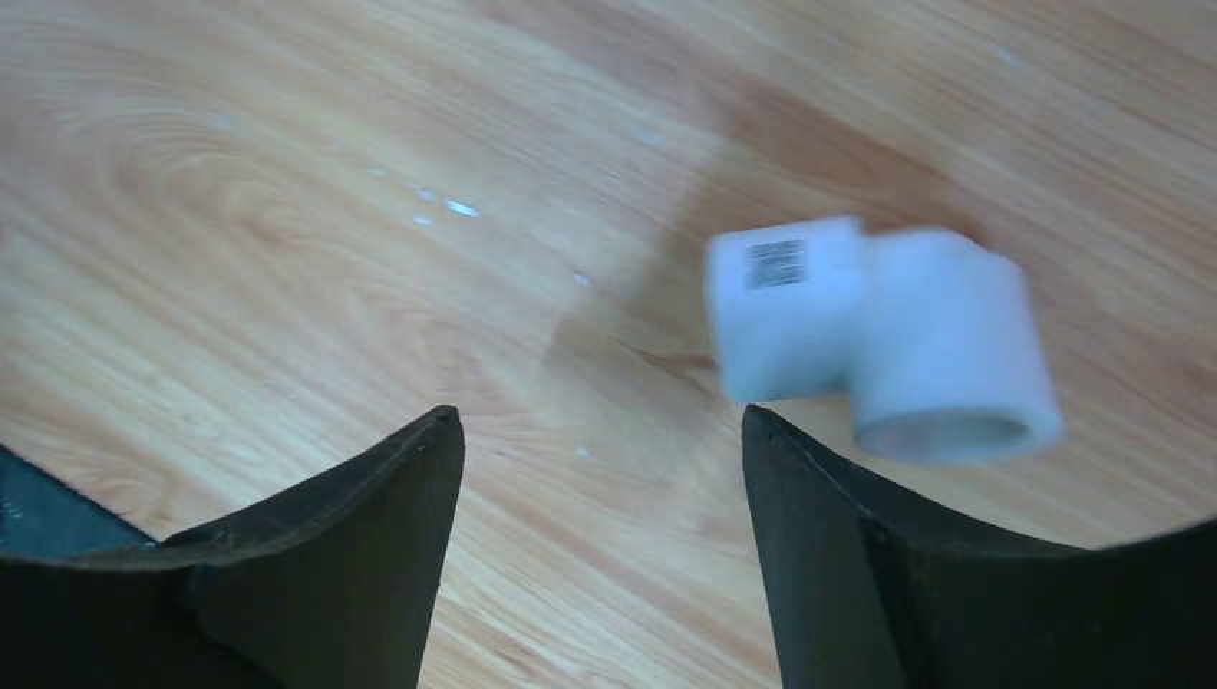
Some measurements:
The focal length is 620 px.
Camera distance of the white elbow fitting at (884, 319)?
roughly 4.8 in
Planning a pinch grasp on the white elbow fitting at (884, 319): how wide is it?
roughly 2.5 in
